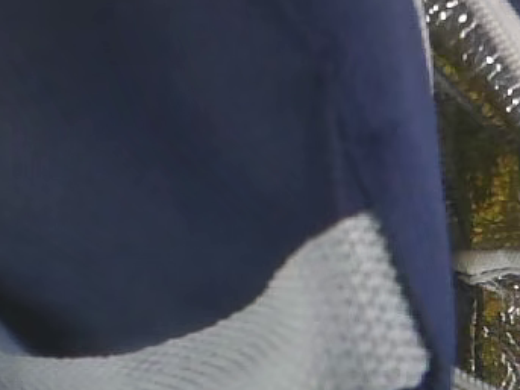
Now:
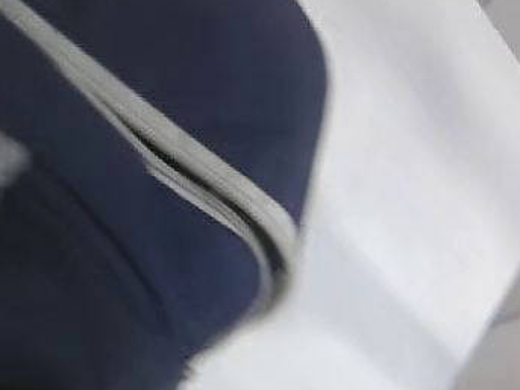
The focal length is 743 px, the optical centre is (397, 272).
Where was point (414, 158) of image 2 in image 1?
out of view
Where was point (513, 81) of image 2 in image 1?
out of view
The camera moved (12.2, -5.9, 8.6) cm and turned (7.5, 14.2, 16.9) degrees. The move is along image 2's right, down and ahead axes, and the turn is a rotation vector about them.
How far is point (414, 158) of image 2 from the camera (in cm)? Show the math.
Same point in image 1: out of view, so can't triangulate
Depth: about 54.8 cm
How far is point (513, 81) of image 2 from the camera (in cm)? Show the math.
Same point in image 1: out of view, so can't triangulate
Depth: about 69.8 cm
